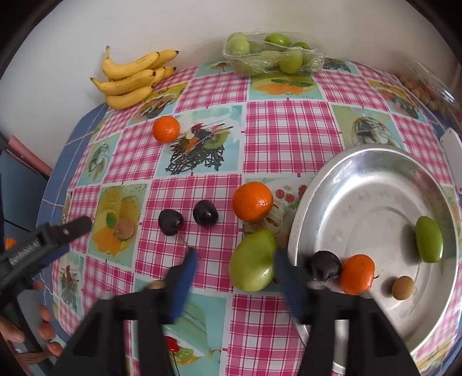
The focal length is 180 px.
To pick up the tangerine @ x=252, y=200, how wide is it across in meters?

0.036

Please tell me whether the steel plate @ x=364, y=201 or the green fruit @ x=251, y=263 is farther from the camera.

steel plate

